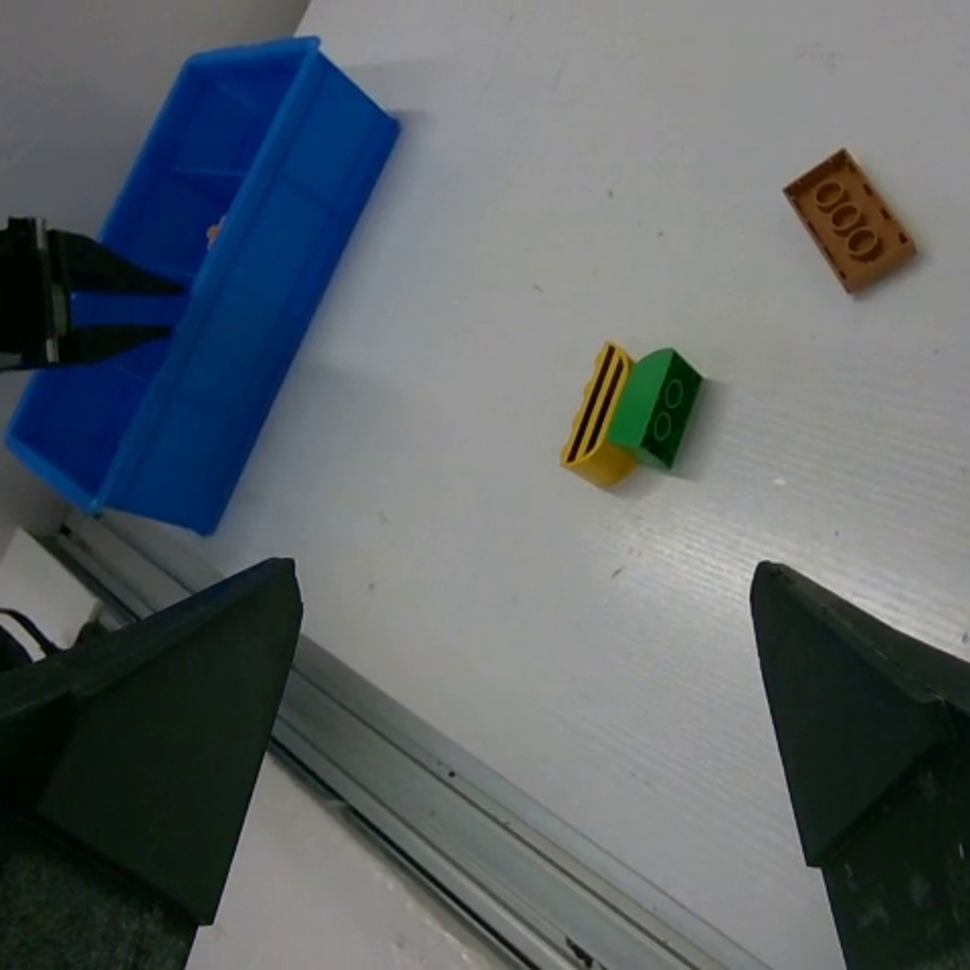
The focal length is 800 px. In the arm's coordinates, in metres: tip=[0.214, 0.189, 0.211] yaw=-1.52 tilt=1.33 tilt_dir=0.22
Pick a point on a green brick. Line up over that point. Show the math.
Green brick: at (653, 409)
Going straight down, the gripper lands at: (836, 702)
Gap right in the picture ≈ -0.052 m
Gap up in the picture ≈ 0.124 m
Picture right, in the arm's axes = (cos(yaw), sin(yaw)) = (cos(-1.52), sin(-1.52)) = (0.051, -0.999)
Picture up, in the arm's axes = (-sin(yaw), cos(yaw)) = (0.999, 0.051)
Move = gap right × picture right + gap up × picture up = -0.052 × (0.051, -0.999) + 0.124 × (0.999, 0.051) = (0.121, 0.058) m
New position = tip + move = (0.214, 0.189) + (0.121, 0.058) = (0.335, 0.247) m
Length of the move = √(0.121² + 0.058²) = 0.134 m
Lined up before the move (within 0.02 m)? 0.134 ≥ 0.02, so no
